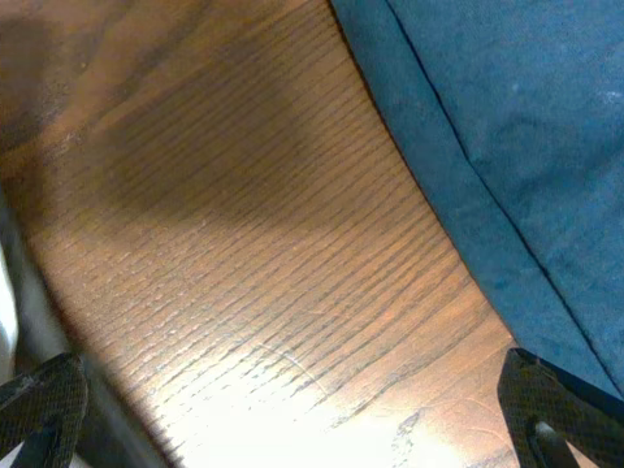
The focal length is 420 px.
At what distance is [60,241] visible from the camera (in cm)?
16.9

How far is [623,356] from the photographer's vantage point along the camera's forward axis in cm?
20.1

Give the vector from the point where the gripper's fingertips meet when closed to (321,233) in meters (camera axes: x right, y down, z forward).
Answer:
(0.010, -0.035, 0.090)

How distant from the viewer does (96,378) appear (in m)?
0.172

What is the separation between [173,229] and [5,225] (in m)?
0.067

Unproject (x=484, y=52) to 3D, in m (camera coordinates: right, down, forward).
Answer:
(0.073, -0.077, 0.182)

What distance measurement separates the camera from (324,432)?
187 millimetres

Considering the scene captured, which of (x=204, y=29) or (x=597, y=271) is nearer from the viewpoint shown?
(x=204, y=29)

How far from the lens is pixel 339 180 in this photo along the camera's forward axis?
0.608ft

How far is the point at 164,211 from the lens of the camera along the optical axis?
0.574ft

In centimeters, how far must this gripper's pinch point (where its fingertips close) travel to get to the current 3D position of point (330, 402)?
10.2

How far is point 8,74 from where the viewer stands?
16.4 centimetres

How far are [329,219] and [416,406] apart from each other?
94 millimetres

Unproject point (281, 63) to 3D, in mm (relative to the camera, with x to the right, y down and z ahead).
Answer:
(-13, -74, 180)

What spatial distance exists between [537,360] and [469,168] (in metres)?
0.116

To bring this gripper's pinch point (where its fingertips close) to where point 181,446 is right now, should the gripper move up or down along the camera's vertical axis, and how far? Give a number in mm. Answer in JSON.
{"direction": "down", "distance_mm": 57}

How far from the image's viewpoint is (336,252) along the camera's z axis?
0.610 ft

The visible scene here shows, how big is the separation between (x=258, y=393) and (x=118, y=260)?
0.082 metres

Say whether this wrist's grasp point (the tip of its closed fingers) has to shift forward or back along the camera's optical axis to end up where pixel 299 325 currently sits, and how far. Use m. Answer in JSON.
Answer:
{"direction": "forward", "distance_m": 0.090}

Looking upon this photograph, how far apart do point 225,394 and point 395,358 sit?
0.252 feet

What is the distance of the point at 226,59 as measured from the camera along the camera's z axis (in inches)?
6.97

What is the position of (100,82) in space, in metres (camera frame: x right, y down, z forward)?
(-0.088, -0.063, 0.170)

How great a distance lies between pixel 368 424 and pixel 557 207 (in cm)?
12.7
